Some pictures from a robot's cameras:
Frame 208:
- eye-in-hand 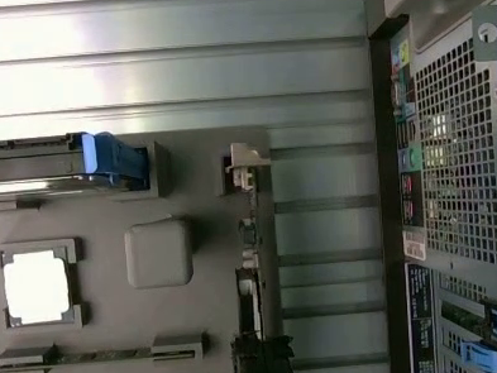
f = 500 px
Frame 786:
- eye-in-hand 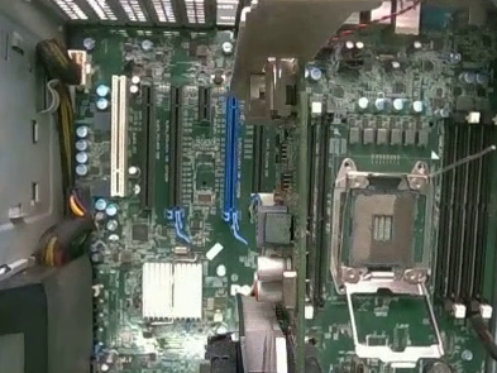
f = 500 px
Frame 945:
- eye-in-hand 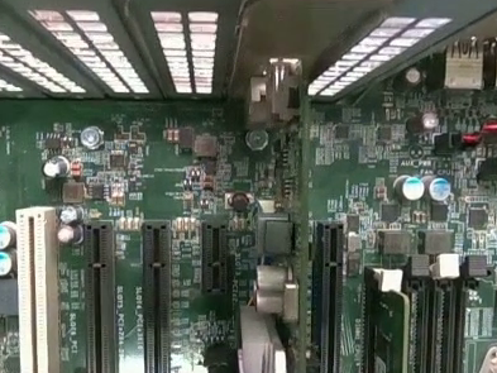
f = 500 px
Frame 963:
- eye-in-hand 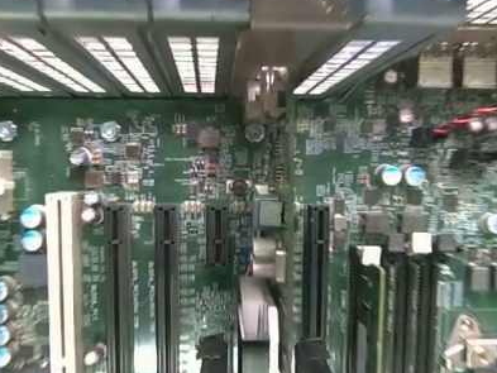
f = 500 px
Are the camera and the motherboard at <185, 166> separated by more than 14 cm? Yes.
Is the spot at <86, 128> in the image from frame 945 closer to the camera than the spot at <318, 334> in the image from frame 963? Yes.
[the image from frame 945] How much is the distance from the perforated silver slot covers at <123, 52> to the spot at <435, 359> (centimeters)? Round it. 15
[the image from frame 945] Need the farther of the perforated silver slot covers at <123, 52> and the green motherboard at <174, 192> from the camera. green motherboard
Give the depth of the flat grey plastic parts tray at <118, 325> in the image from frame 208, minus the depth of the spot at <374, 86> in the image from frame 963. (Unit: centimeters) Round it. 15
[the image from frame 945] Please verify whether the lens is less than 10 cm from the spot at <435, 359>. No.
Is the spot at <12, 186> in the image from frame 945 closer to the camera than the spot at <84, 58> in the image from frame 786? Yes.
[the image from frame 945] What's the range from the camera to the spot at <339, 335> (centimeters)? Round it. 18
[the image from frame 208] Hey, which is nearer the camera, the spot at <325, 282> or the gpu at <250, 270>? gpu at <250, 270>
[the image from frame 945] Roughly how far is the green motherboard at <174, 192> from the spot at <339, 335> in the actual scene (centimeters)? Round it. 8
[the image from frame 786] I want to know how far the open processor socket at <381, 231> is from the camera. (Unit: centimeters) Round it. 38
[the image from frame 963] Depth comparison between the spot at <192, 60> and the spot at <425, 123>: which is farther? spot at <425, 123>
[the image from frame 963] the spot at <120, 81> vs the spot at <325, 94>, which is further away spot at <325, 94>
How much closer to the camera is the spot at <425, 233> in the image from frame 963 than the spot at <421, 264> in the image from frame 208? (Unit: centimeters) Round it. 13
